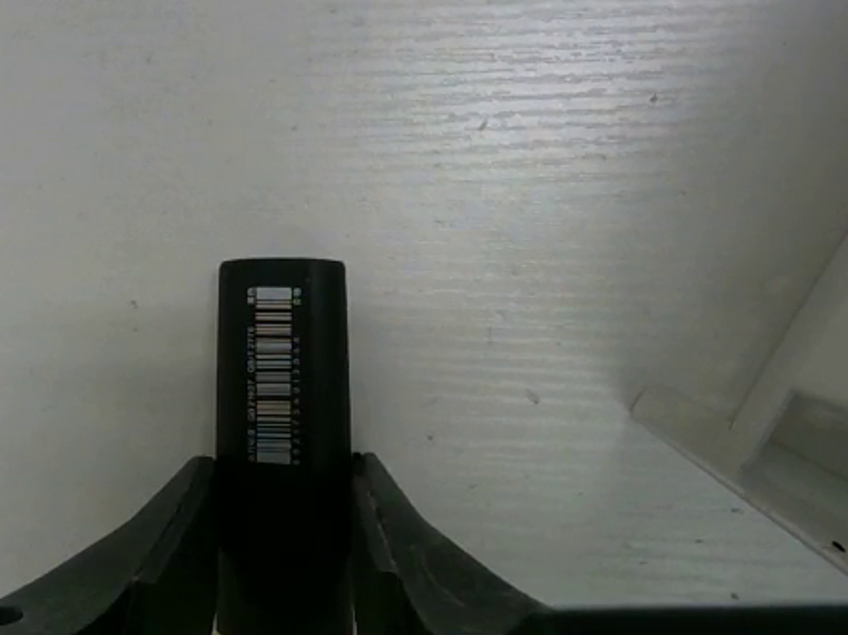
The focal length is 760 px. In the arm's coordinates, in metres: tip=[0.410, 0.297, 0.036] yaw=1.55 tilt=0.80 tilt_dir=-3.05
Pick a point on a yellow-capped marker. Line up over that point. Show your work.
Yellow-capped marker: pixel (282, 390)
Spot straight below the gripper: (288, 471)
Gap right in the image ≈ 0.002 m
Gap up in the image ≈ 0.018 m
Image right, in the arm's axes = (cos(yaw), sin(yaw)) = (cos(1.55), sin(1.55)) = (0.021, 1.000)
Image up, in the arm's axes = (-sin(yaw), cos(yaw)) = (-1.000, 0.021)
Move = gap right × image right + gap up × image up = 0.002 × (0.021, 1.000) + 0.018 × (-1.000, 0.021) = (-0.018, 0.002) m
Goal = tip + move = (0.410, 0.297) + (-0.018, 0.002) = (0.392, 0.299) m
Length of the move = √((-0.018)² + 0.002²) = 0.018 m
Lined up before moving (within 0.02 m)? 0.018 < 0.02, so yes
